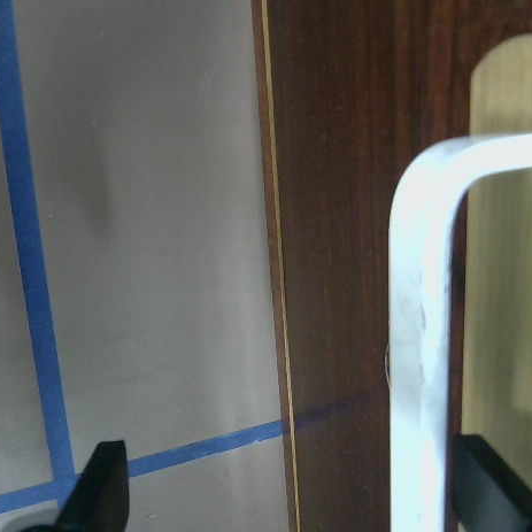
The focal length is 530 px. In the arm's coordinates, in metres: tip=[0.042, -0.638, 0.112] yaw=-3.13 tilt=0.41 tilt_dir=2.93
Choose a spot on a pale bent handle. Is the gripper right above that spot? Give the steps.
Pale bent handle: pixel (421, 326)
Going straight down, the gripper lands at: (178, 332)
Error right in the image ~ 0.012 m
Error up in the image ~ 0.049 m
Image right, in the arm's axes = (cos(yaw), sin(yaw)) = (cos(-3.13), sin(-3.13)) = (-1.000, -0.012)
Image up, in the arm's axes = (-sin(yaw), cos(yaw)) = (0.012, -1.000)
Move = error right * image right + error up * image up = 0.012 * (-1.000, -0.012) + 0.049 * (0.012, -1.000) = (-0.011, -0.049) m
Target = tip + move = (0.042, -0.638) + (-0.011, -0.049) = (0.031, -0.687) m
Distance to move = sqrt((-0.011)**2 + (-0.049)**2) = 0.050 m
Lined up (within 0.02 m)? 0.050 >= 0.02, so no
